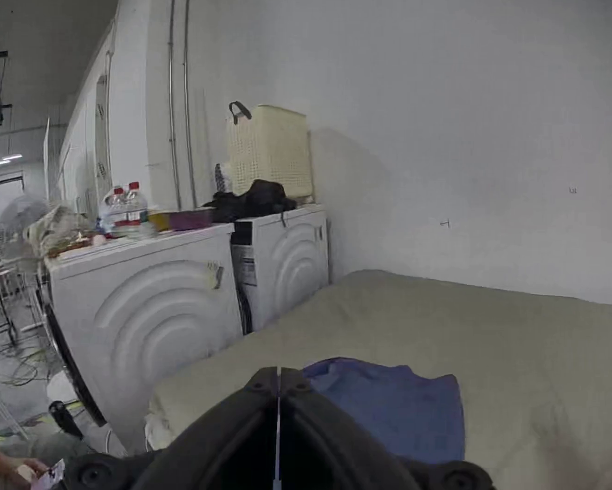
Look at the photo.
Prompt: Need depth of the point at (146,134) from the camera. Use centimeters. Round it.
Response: 133 cm

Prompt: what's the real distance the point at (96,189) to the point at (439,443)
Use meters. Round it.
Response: 2.84 m

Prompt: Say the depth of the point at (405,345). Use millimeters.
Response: 676 mm

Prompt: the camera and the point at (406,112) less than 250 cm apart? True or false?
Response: true

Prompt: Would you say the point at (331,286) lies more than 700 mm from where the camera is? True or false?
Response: true

